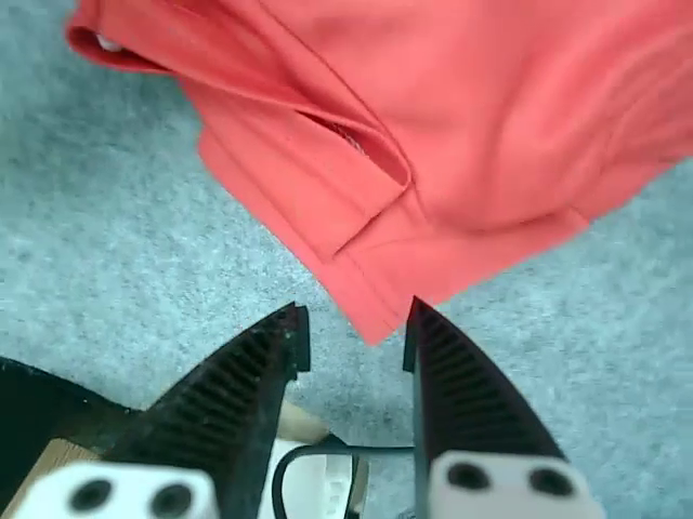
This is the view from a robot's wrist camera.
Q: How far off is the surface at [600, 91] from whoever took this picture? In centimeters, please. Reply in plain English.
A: The camera sees the surface at [600, 91] at a depth of 15.4 centimetres.
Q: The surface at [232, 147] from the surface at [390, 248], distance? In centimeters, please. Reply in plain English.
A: The distance from the surface at [232, 147] to the surface at [390, 248] is 7.1 centimetres.
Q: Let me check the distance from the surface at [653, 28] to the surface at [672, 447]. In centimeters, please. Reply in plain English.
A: In the real scene, the surface at [653, 28] and the surface at [672, 447] are separated by 19.3 centimetres, point to point.
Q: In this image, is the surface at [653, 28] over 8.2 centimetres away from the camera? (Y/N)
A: Y
